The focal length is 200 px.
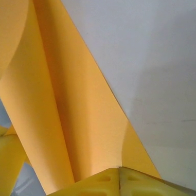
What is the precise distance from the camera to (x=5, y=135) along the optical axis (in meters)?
0.117

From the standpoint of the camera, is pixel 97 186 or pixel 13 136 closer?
pixel 97 186

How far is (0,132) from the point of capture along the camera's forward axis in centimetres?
12.0

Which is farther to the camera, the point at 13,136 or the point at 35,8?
the point at 13,136

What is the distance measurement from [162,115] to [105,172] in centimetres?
3.8

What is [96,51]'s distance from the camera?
0.215 feet

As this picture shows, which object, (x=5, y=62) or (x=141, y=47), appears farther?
(x=5, y=62)

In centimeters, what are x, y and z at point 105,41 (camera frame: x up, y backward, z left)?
(1.7, -6.1, -0.2)

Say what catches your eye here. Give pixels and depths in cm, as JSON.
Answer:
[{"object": "paper", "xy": [56, 101], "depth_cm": 9.5}]

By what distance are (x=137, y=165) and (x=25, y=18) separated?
6.8 centimetres

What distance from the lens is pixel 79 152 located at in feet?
0.347

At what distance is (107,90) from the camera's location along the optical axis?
0.071 metres

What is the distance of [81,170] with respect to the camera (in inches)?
4.57

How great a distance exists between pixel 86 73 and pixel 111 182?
0.135 feet

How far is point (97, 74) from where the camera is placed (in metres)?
0.070

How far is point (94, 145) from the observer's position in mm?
93

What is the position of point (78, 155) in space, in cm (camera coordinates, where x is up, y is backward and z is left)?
(-3.1, -10.9, 1.1)
